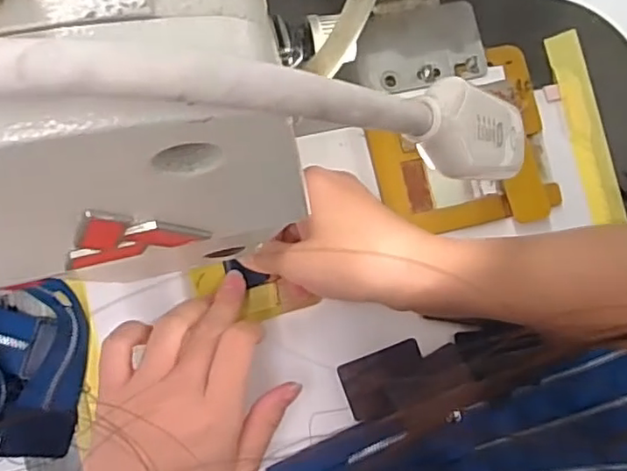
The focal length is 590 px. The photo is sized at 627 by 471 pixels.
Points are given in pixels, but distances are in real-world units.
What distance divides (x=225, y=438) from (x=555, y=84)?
0.30 m

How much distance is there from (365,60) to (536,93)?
0.380 ft

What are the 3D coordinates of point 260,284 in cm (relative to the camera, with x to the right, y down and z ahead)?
(-3.0, 2.9, 34.8)

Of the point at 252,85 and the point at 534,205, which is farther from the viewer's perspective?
the point at 534,205

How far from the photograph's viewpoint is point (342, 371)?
0.35m

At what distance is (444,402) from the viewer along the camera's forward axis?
349mm

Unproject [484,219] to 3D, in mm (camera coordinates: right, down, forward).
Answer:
(110, -10, 370)

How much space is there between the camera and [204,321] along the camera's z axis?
0.31m

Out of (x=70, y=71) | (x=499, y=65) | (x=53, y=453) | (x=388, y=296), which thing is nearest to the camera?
(x=70, y=71)

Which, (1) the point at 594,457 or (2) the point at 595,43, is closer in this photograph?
(1) the point at 594,457

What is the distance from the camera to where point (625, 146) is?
15.20 inches

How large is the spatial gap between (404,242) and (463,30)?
0.17m

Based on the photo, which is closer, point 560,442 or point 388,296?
point 388,296

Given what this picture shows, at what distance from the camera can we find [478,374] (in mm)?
351

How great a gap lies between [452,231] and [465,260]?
10.4 centimetres

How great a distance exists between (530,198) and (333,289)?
0.15m

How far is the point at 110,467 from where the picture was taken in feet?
0.96

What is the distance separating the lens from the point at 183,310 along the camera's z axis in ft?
1.03

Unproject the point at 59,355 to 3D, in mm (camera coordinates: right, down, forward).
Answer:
(-135, 66, 328)

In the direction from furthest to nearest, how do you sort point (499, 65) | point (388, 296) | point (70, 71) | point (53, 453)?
point (499, 65)
point (53, 453)
point (388, 296)
point (70, 71)

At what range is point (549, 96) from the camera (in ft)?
1.27

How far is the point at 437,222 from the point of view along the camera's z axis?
365mm

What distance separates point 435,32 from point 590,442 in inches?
10.99
